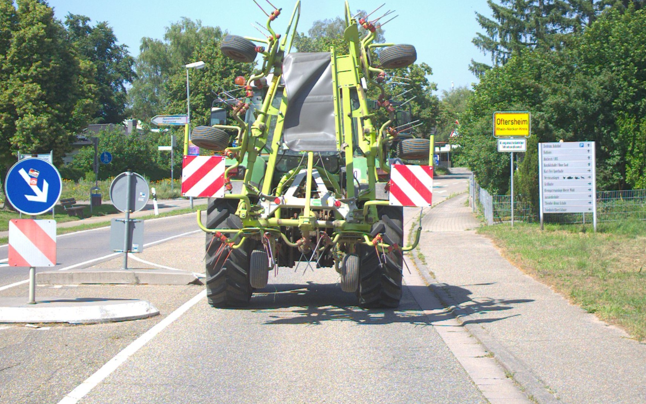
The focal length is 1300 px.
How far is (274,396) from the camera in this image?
366 inches

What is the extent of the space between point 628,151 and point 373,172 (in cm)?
2564

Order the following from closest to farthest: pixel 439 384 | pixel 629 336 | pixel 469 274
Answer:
1. pixel 439 384
2. pixel 629 336
3. pixel 469 274

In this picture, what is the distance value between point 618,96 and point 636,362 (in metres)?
29.0

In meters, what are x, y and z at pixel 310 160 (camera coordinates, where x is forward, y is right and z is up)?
(15.13, -0.15, 0.48)

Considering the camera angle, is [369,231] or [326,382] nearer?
[326,382]

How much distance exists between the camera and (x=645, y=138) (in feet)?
127

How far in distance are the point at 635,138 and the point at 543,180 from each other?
14.8 feet

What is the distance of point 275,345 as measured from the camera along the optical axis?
12255 mm

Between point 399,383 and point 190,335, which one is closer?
point 399,383

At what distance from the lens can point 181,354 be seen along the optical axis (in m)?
11.6

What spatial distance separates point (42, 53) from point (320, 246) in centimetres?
4488

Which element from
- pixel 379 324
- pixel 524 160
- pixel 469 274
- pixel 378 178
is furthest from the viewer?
pixel 524 160

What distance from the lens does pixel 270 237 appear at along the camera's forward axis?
13.0 metres

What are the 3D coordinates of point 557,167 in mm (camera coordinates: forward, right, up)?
(32971, 5950, 866)

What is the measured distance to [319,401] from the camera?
357 inches

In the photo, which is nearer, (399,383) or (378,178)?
(399,383)

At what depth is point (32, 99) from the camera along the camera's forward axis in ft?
183

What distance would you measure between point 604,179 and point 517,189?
26.9 feet

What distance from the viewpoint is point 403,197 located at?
12.6 metres

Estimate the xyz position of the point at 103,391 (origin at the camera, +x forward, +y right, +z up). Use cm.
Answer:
(948, -161, -138)

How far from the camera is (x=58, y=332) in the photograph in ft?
43.6

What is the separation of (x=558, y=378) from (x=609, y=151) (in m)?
30.0
